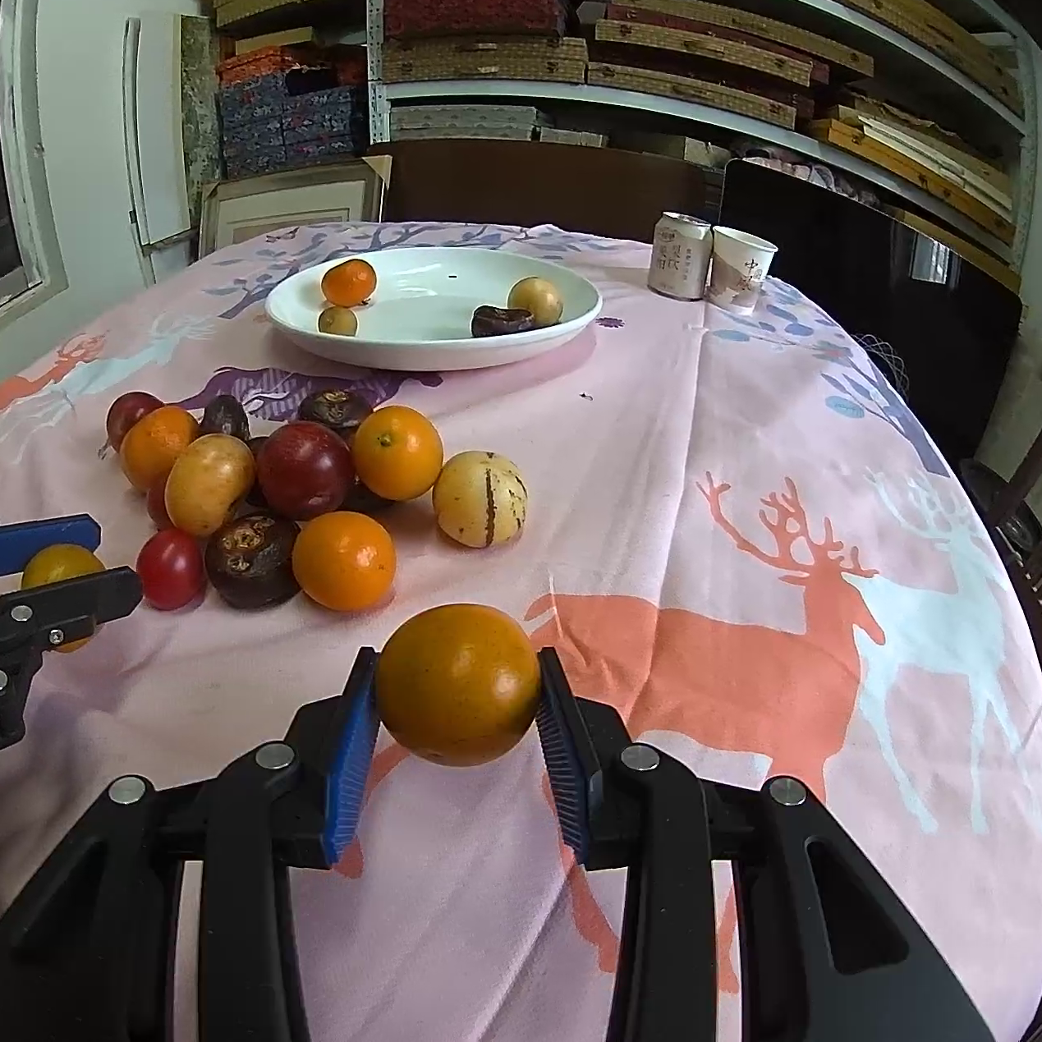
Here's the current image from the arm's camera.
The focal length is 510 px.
Moving the paper cup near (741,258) toward the white plate near (413,324): is that a move to the left or to the right in this view?
Left
Is the pale yellow fruit near (481,498) too wide for fingers limited to a 5 cm opening?
No
Does the white plate near (413,324) have to move farther from or closer to the camera to get to the pale yellow fruit near (481,498)?
Closer
